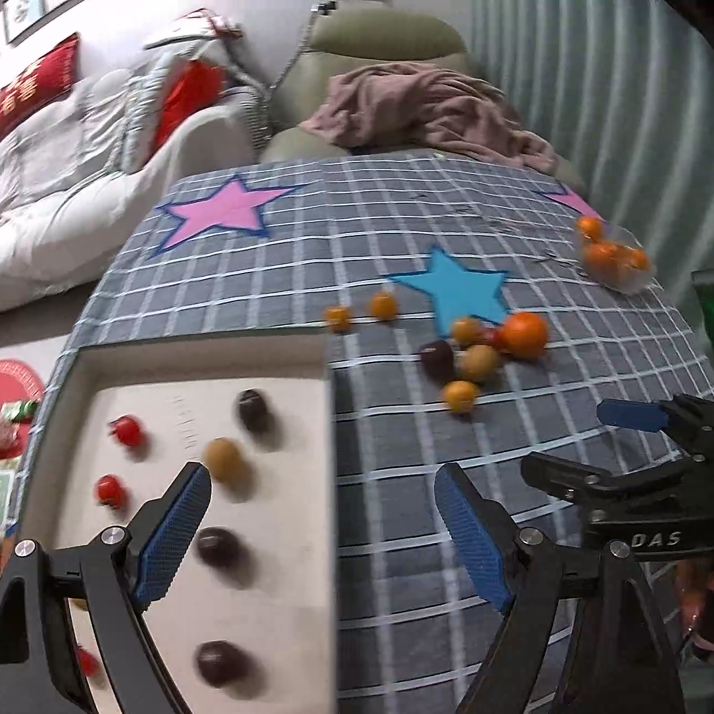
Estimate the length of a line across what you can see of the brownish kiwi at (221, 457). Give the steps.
Physical size ≈ 2.7 cm
Endpoints: (213, 440), (235, 483)
Size in the image = √((235 - 213)² + (483 - 440)²) = 48 px
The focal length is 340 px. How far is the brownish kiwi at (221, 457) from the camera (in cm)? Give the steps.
Distance = focal length · physical size / size in the image = 340 · 2.7 / 48 = 19.1 cm
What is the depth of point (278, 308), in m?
0.283
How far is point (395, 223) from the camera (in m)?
0.357
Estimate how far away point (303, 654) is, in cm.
13.2
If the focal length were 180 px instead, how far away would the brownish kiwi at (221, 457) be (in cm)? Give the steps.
Distance = focal length · physical size / size in the image = 180 · 2.7 / 48 = 10.1 cm
